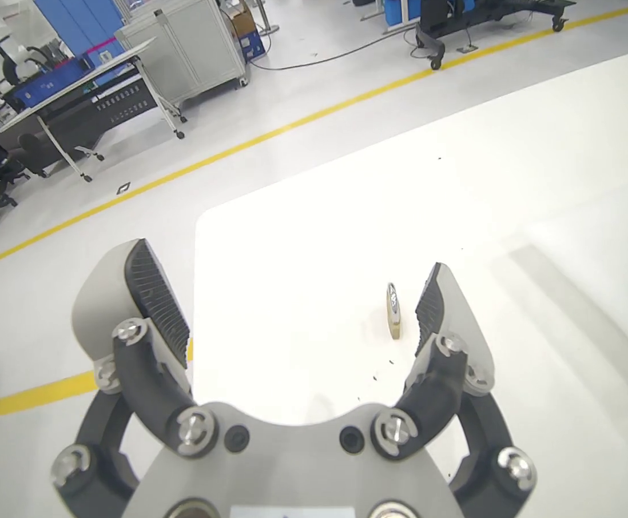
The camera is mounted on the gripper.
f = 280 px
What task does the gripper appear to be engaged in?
Approaching a small object on a table

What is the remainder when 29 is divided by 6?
The remainder when 29 is divided by 6 is 5.

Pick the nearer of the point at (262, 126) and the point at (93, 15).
The point at (262, 126).

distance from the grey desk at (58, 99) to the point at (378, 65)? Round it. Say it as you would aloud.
Two hundred seventy-two centimetres.

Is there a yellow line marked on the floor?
Yes, there is.

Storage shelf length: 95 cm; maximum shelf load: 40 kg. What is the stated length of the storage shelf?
95 cm

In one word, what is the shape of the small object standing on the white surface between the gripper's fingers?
Oval

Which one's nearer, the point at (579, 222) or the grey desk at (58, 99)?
The point at (579, 222).

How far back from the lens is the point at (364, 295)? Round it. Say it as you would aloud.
Thirty-three centimetres.

